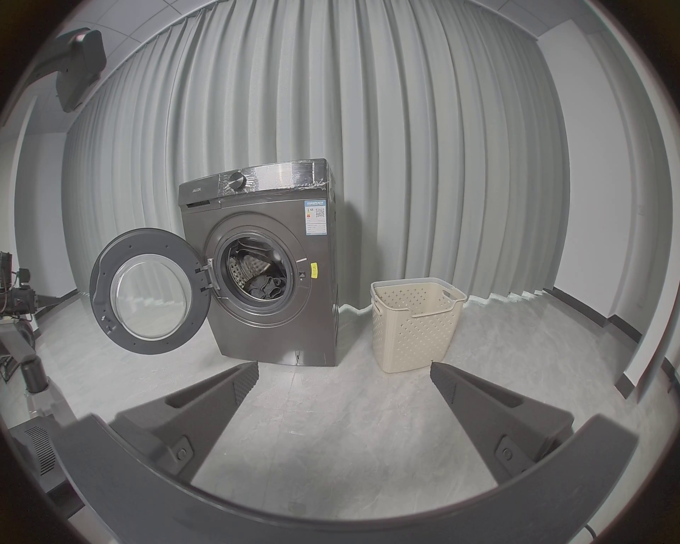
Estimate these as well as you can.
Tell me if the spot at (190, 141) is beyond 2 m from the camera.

no

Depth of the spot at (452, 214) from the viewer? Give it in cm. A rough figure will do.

105 cm

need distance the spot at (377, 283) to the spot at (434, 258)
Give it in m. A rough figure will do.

0.58 m

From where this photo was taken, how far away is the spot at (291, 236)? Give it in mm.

587 mm

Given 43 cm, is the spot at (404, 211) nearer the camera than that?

no

